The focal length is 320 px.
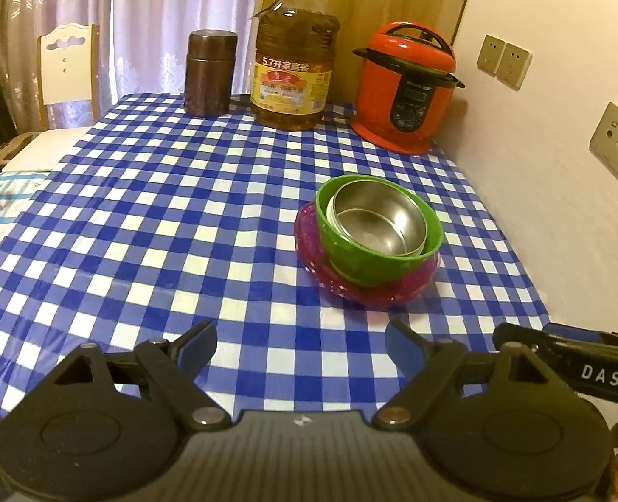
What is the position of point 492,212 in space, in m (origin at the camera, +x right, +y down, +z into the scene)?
(0.384, -0.079, 0.582)

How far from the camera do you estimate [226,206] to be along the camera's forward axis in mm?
452

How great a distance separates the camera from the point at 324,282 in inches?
12.85

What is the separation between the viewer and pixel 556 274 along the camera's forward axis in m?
0.41

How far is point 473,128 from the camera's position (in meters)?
0.64

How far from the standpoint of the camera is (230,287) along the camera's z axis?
0.35m

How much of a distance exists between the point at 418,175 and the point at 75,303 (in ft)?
2.08

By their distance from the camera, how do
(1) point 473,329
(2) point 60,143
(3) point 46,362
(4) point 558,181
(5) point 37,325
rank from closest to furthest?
(3) point 46,362, (5) point 37,325, (1) point 473,329, (4) point 558,181, (2) point 60,143

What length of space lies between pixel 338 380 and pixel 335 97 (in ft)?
2.39

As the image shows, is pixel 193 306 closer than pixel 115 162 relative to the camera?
Yes

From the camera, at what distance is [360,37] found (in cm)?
65.6

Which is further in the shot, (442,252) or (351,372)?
(442,252)

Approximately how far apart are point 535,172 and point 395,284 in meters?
0.38

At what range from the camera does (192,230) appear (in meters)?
0.41

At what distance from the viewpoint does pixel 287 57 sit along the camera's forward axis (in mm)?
529

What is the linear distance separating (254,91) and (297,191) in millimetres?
289

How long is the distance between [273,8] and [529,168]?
0.57 metres

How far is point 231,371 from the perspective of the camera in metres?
0.28

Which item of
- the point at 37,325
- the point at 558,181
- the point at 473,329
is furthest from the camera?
the point at 558,181

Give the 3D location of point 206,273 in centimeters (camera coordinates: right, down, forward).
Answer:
(-12.1, 2.7, 36.0)

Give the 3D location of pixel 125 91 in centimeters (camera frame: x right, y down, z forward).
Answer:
(-101.7, -88.9, 138.4)

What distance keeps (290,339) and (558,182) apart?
494mm

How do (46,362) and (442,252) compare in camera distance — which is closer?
(46,362)
